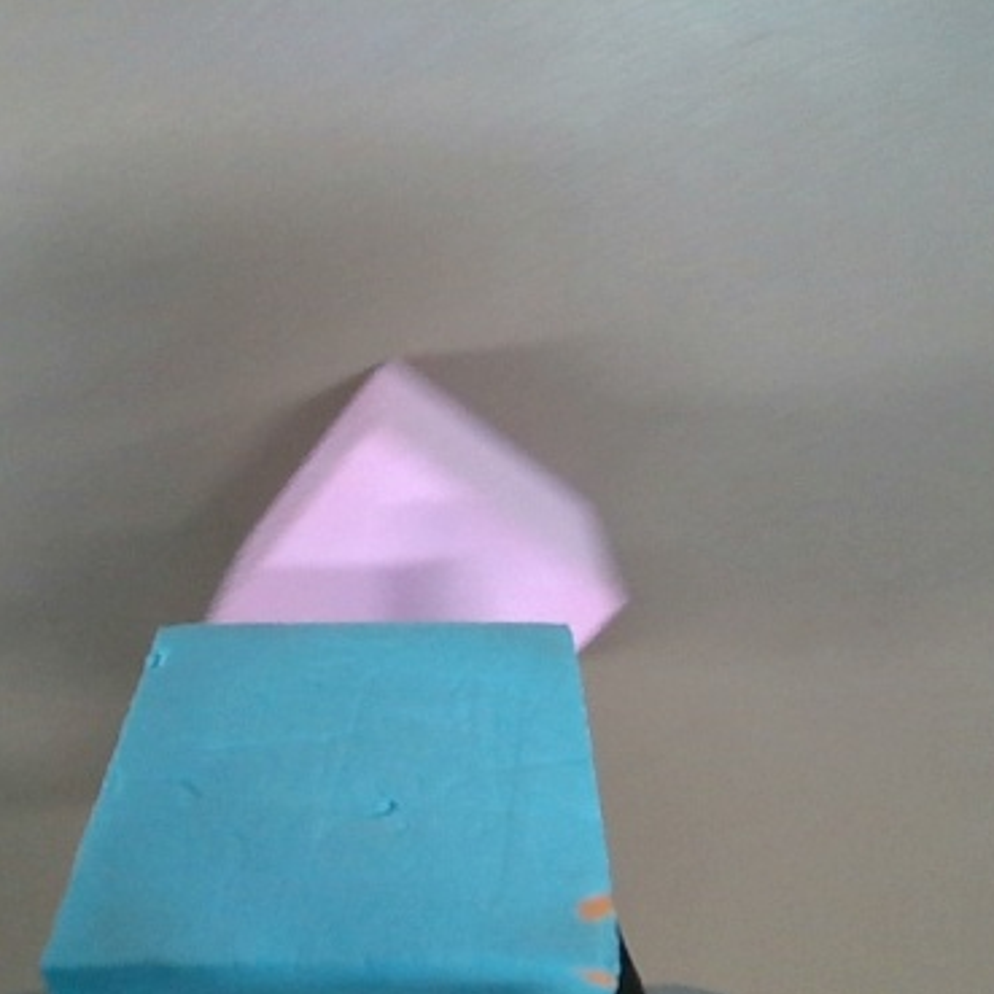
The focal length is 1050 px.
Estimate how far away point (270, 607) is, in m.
0.21
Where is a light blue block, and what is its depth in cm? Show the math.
Location: (335, 946)
Endpoints: (63, 903), (604, 903)
Apparent size = 604 - 63 = 541 px
Real size ≈ 6.1 cm
Depth = focal length * real size / apparent size = 1050 * 6.1 / 541 = 11.8 cm
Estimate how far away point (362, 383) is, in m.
0.25
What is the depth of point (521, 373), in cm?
24.6
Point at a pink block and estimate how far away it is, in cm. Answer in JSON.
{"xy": [413, 521], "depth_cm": 20.1}
